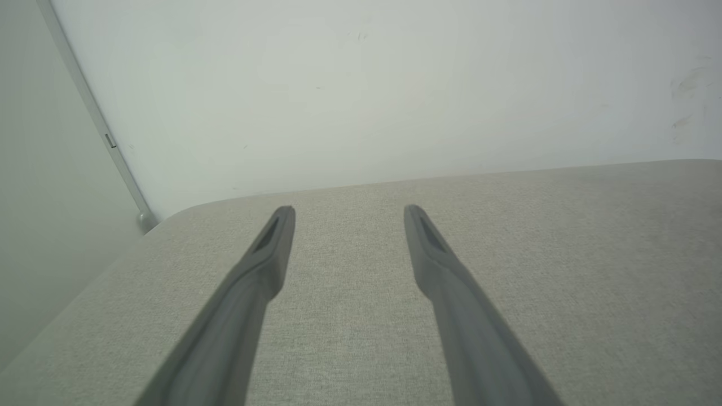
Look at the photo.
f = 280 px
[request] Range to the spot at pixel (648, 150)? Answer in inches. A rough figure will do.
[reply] 26 inches
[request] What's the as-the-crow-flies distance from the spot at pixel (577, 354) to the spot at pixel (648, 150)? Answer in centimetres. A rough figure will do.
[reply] 76 centimetres
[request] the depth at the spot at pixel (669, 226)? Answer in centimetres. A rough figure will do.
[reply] 30 centimetres
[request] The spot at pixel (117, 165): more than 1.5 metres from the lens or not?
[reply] No
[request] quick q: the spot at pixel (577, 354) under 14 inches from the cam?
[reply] Yes
